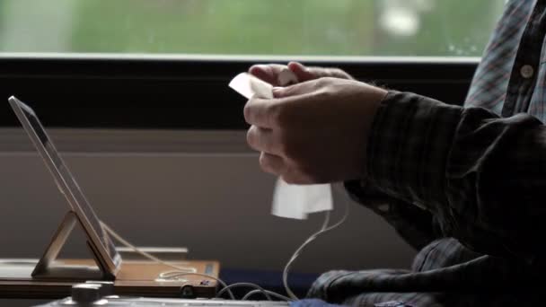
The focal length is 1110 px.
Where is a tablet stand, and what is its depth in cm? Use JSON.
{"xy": [65, 268], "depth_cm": 136.1}
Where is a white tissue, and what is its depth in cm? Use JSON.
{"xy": [283, 189], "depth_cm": 145.5}
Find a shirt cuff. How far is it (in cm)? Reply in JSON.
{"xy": [411, 147], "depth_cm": 109.4}
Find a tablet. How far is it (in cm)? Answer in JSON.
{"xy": [67, 186], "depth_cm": 135.1}
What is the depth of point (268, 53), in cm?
190.2
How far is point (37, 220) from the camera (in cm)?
176.7
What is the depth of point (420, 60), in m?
1.891
